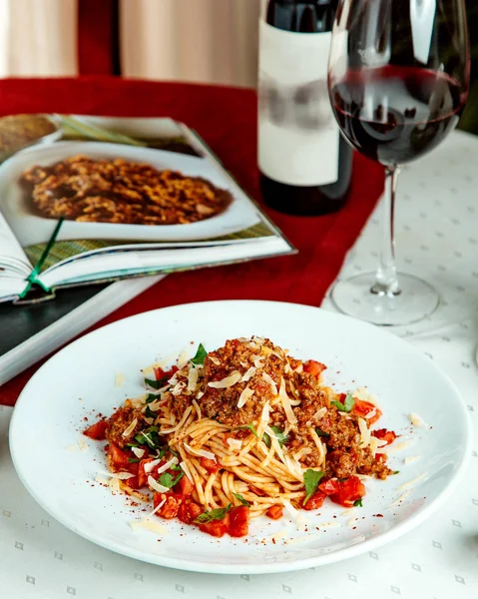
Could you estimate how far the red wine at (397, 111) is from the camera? Approximately 95.7 cm
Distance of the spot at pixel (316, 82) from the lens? Approximately 106.4 cm
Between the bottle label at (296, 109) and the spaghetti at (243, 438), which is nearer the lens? The spaghetti
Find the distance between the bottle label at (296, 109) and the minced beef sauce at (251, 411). Approximately 32.6 cm
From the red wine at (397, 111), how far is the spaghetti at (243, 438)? Approximately 26.8 cm
